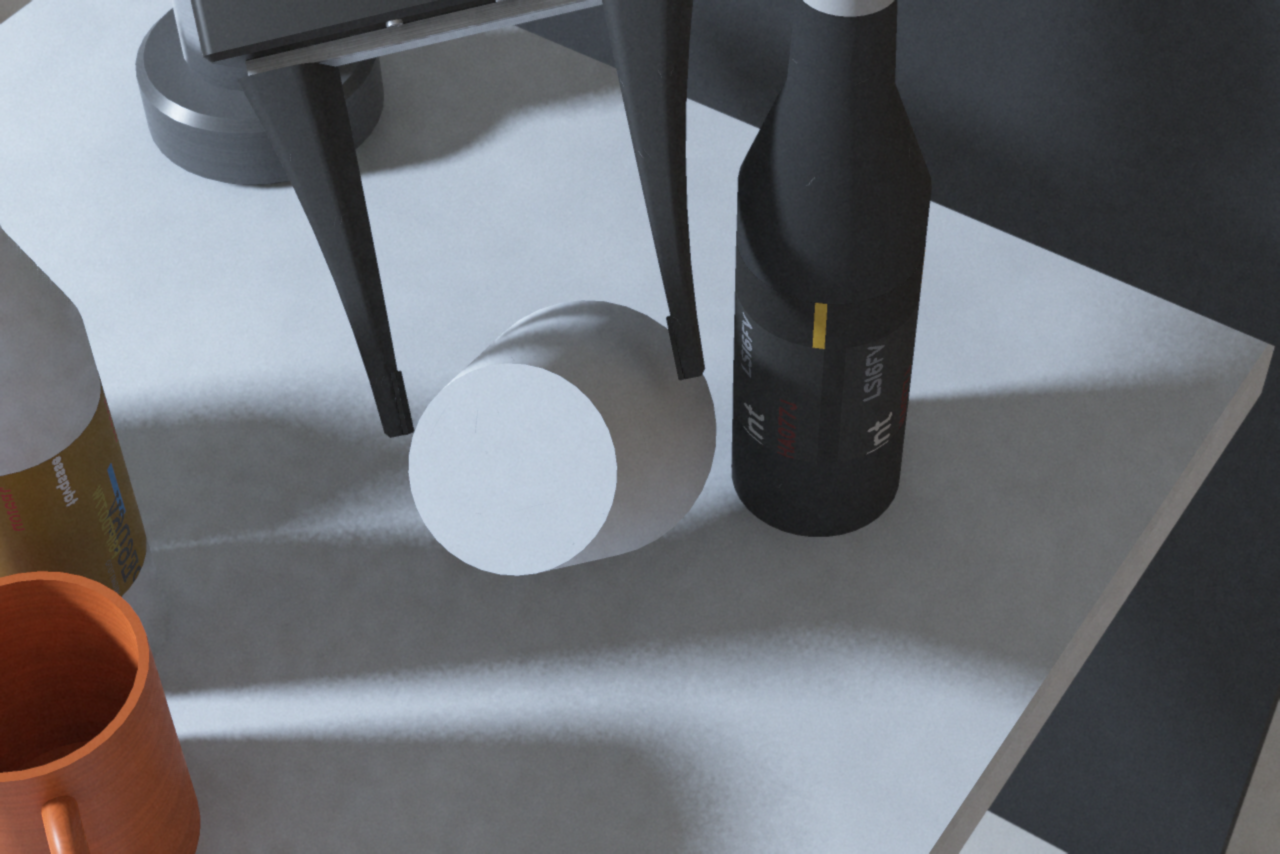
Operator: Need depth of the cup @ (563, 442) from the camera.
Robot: 62.3 cm or so.
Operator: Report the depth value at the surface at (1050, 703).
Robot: 74.6 cm.
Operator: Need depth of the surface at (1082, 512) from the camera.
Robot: I'd estimate 77.7 cm.
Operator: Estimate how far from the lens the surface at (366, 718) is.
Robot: About 72.5 cm.
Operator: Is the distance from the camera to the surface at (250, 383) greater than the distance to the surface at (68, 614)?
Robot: Yes.
